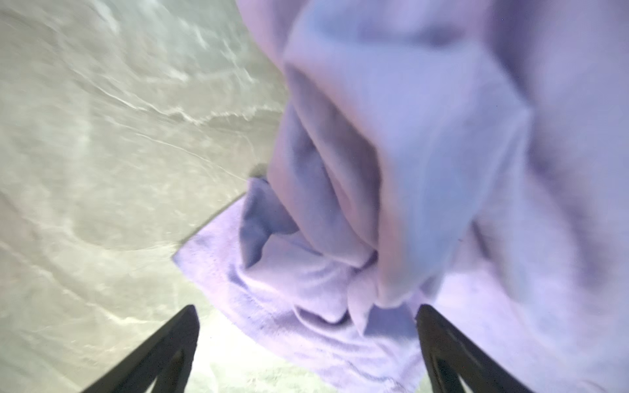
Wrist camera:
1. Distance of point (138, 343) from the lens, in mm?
It's about 176 millimeters away.
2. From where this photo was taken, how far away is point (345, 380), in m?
I'd say 0.159 meters.
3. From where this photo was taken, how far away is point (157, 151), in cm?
15.3 centimeters, roughly.
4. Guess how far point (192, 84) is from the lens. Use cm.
The camera is 14.4 centimeters from point (192, 84).
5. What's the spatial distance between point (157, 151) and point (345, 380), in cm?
Best guess: 20.2 centimeters.
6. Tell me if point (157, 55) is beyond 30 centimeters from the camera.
No.
